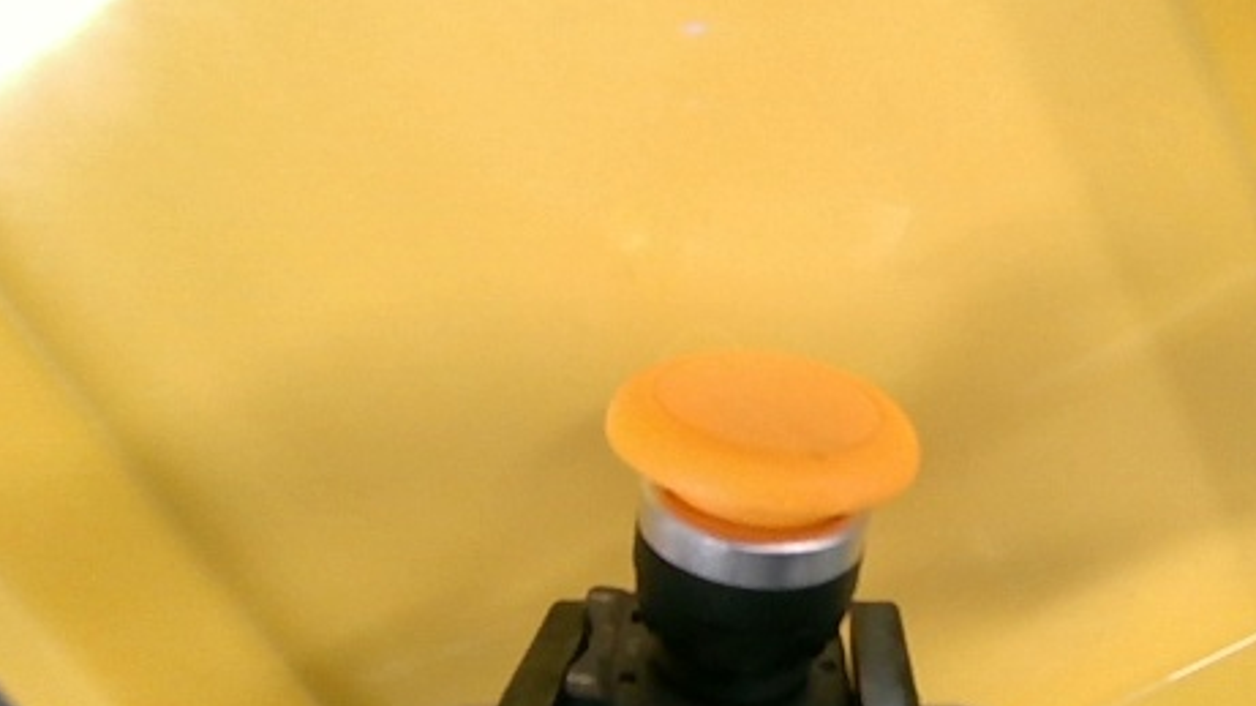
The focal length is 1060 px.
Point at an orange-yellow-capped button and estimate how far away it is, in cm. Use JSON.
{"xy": [766, 437], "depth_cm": 13.7}
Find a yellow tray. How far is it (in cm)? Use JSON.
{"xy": [426, 39], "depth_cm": 18.6}
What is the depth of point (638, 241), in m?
0.199
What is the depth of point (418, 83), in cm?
18.8
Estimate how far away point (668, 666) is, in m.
0.136
